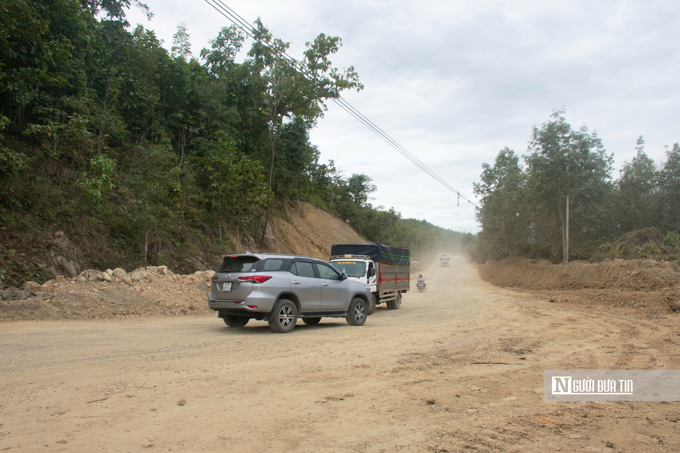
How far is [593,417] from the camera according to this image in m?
4.07

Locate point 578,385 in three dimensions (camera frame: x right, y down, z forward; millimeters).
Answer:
(3115, 2082, 5168)

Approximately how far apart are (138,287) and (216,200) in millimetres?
8842

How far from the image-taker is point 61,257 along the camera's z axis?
13320 mm

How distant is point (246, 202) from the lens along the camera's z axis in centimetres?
2128

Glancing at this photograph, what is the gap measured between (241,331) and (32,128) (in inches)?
459

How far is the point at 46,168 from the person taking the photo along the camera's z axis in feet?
50.3

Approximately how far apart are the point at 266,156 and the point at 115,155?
12.1m

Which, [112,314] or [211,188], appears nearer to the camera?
[112,314]

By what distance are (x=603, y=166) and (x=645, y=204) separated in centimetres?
667

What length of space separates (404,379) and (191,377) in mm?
2874

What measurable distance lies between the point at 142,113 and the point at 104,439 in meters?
22.0

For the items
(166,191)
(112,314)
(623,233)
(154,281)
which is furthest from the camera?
(623,233)

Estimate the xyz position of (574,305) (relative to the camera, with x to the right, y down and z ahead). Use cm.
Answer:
(995, 337, 1684)

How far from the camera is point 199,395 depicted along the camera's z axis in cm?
460

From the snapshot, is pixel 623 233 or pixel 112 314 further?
pixel 623 233

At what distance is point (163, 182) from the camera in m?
17.1

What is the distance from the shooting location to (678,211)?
29.4m

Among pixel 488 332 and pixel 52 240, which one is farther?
pixel 52 240

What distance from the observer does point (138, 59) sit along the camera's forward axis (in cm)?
2180

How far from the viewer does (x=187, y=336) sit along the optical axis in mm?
8547

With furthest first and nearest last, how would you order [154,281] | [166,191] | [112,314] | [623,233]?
[623,233] → [166,191] → [154,281] → [112,314]

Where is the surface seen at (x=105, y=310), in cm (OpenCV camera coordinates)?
(-700, 251, 1182)
